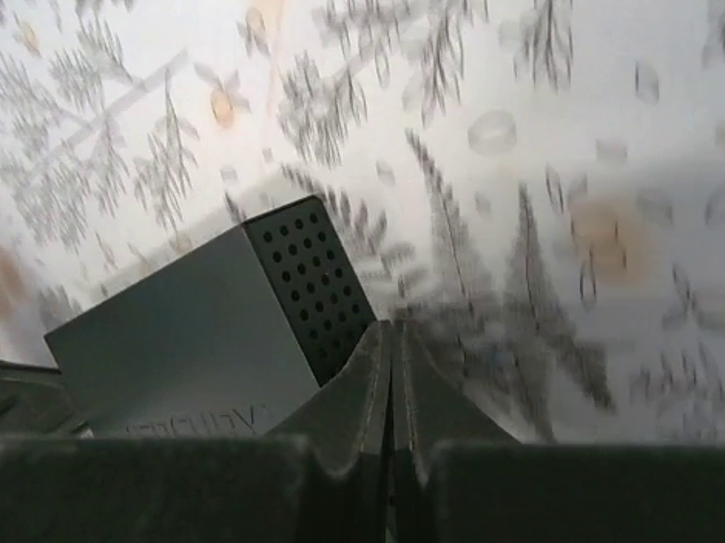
distance from camera to the spot at pixel (483, 225): 12.8 cm
the spot at pixel (119, 64) camera range: 19.4 cm
depth to the spot at pixel (232, 170): 17.6 cm
deeper of the spot at pixel (451, 281) and the spot at pixel (244, 141): The spot at pixel (244, 141)
depth of the spot at pixel (608, 94): 10.1 cm
the spot at pixel (451, 281) distance from the spot at pixel (244, 141): 7.1 cm
camera-to-spot at pixel (210, 534) distance: 3.1 cm
Distance (the spot at pixel (232, 170), the spot at pixel (483, 225)): 8.2 cm
